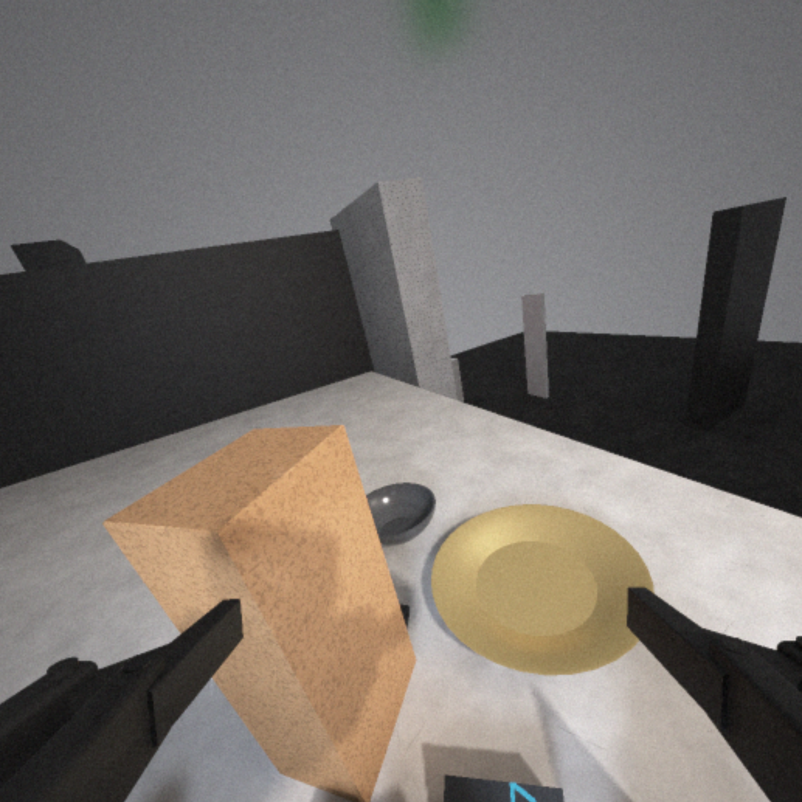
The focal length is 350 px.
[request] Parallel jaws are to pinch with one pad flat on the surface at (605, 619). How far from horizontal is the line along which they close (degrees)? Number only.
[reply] 66
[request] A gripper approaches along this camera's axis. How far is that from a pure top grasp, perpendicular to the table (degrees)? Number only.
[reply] 72
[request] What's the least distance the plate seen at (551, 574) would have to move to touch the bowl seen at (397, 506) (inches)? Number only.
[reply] 1
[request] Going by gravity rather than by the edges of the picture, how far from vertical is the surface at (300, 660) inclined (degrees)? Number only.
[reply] 0
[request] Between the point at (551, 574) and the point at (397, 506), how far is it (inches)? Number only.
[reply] 9
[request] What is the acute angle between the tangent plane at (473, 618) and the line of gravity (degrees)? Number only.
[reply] 65
